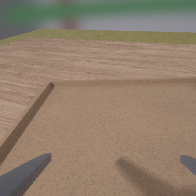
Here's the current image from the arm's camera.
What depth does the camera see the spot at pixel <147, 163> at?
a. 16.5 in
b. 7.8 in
b
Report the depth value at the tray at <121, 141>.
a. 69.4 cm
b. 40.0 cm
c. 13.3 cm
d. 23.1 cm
d
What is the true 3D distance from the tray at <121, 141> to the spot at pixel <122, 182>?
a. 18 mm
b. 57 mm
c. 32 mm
b
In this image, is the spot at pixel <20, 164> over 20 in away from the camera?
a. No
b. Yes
a
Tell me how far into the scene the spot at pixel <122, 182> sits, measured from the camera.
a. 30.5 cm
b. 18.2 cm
b
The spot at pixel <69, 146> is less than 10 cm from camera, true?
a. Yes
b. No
b
